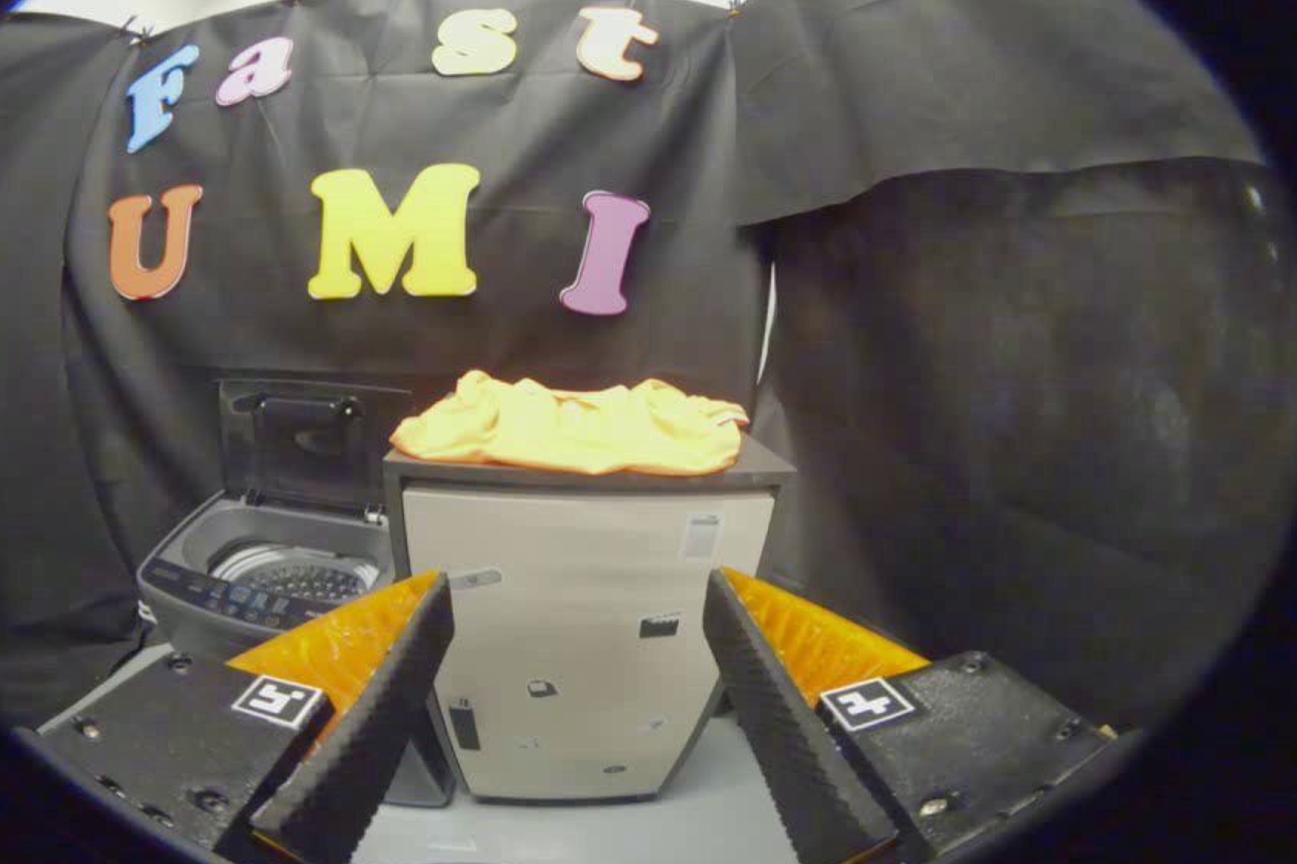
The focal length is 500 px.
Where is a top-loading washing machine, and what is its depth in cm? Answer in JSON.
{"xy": [267, 579], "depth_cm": 59.8}
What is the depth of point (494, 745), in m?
0.511
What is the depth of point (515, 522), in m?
0.421
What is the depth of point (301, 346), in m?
0.947
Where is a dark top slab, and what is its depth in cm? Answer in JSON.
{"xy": [761, 463], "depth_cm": 45.3}
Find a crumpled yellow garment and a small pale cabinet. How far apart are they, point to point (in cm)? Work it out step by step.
Crumpled yellow garment: pixel (576, 428), depth ≈ 49.0 cm
Small pale cabinet: pixel (583, 641), depth ≈ 46.4 cm
Gap in the image plane ≈ 26.5 cm
Depth gap = 49.0 - 46.4 = 2.6 cm
Straight-line distance = √(gap in the image plane² + depth gap²) = √(26.5² + 2.6²) = 26.6 cm
